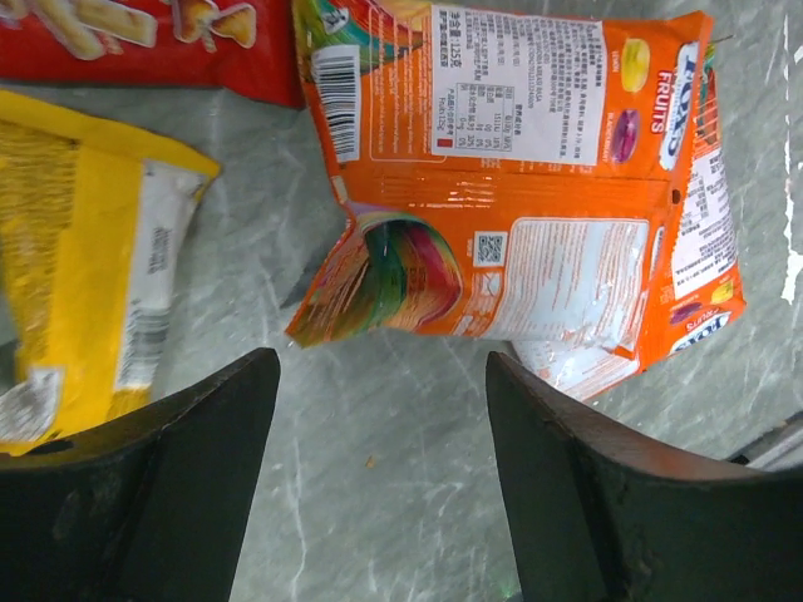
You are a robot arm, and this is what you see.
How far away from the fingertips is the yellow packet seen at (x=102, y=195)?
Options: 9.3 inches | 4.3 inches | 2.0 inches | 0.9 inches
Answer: 4.3 inches
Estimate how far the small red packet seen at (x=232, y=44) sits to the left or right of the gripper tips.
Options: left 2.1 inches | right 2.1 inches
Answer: left 2.1 inches
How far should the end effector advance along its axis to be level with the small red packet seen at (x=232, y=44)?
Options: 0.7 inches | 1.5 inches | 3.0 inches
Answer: 3.0 inches
